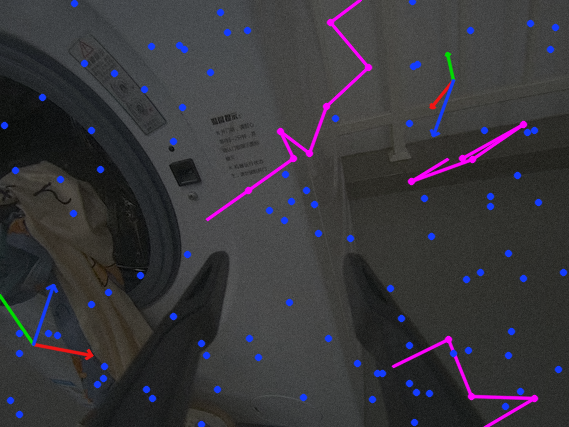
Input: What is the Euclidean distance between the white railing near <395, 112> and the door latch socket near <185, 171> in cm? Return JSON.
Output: {"answer_cm": 84.9}
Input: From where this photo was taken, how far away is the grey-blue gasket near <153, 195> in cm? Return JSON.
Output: {"answer_cm": 26.0}
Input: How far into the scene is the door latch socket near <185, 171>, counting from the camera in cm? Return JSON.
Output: {"answer_cm": 24.4}
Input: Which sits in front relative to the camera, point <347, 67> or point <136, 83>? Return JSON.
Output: {"answer": "point <136, 83>"}
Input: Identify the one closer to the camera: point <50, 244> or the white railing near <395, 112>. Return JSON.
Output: {"answer": "point <50, 244>"}
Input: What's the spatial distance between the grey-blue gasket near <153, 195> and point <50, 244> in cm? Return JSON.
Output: {"answer_cm": 13.7}
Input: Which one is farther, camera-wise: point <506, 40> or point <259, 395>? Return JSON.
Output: {"answer": "point <506, 40>"}
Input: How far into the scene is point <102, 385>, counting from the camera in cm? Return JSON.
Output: {"answer_cm": 34.5}
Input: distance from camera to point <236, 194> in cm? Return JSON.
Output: {"answer_cm": 22.5}
